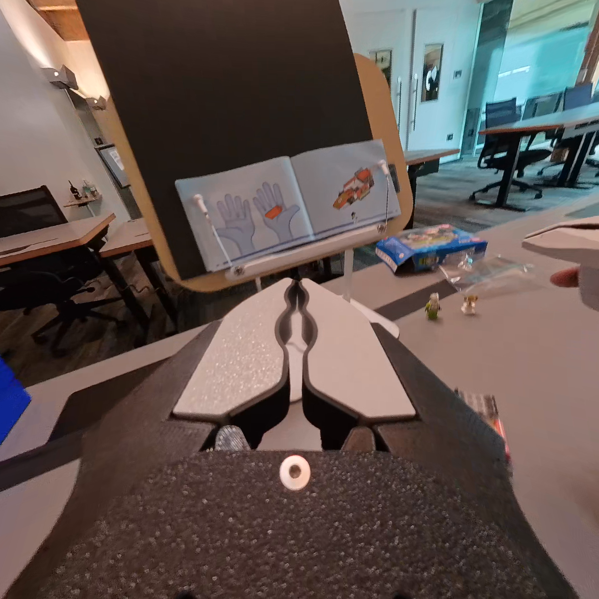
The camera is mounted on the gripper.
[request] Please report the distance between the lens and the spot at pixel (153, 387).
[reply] It's roughly 6.9 cm from the lens.
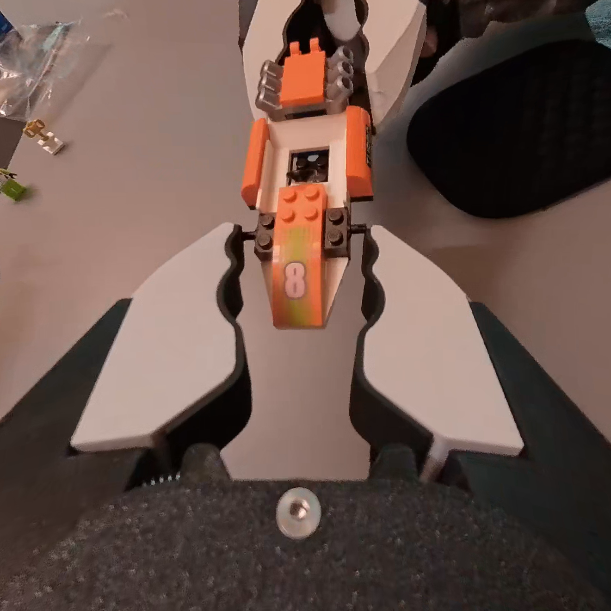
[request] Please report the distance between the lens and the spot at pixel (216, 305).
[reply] It's roughly 9.0 cm from the lens.
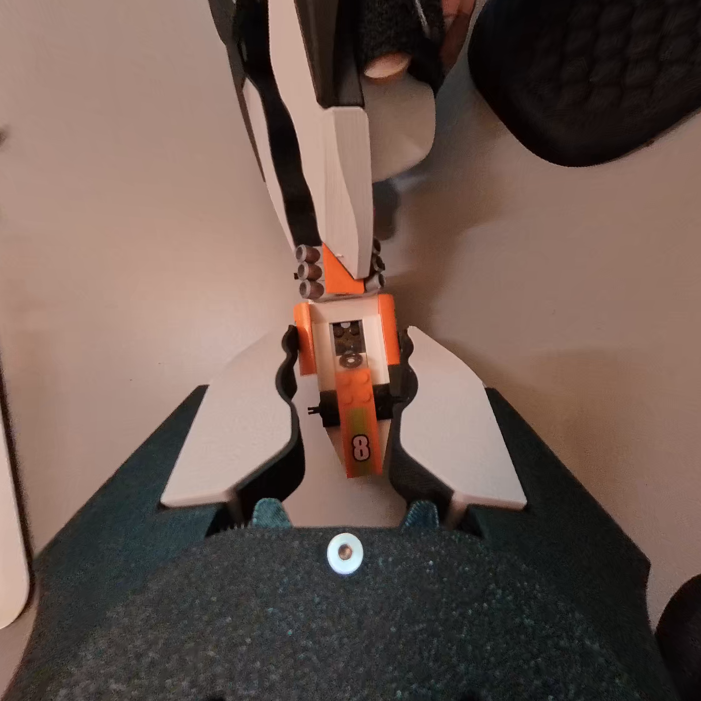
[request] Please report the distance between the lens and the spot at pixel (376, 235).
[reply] It's roughly 18.9 cm from the lens.
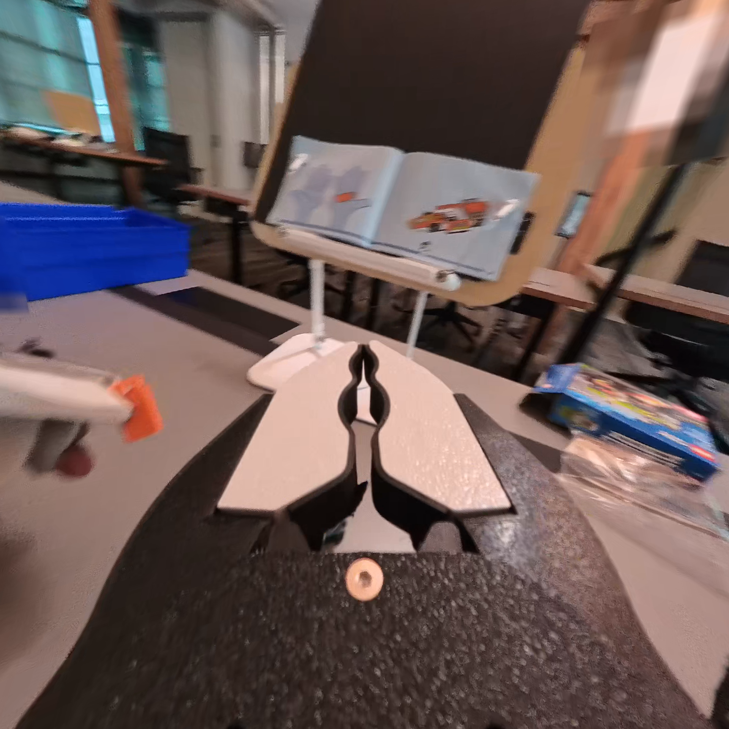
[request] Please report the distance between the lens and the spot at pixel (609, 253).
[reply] It's roughly 450.0 cm from the lens.
